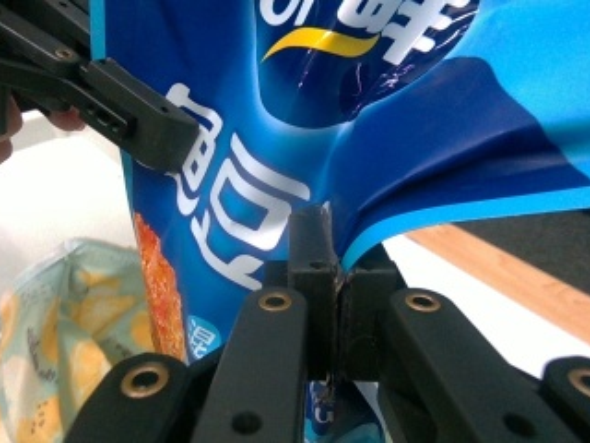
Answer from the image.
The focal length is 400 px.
A string stretched from the spot at [308, 34] to the spot at [0, 390] would measure 0.21 m.
A string stretched from the spot at [113, 285] to the blue snack bag at [375, 119] would measure 0.22 m.
A string stretched from the spot at [98, 56] to the spot at [572, 274] would measure 1.56 m.
A string stretched from the spot at [111, 226] to the spot at [565, 146] would measure 0.42 m.
In this image, the depth of the blue snack bag at [375, 119] is roughly 0.09 m.
The depth of the spot at [111, 226] is 0.41 m.
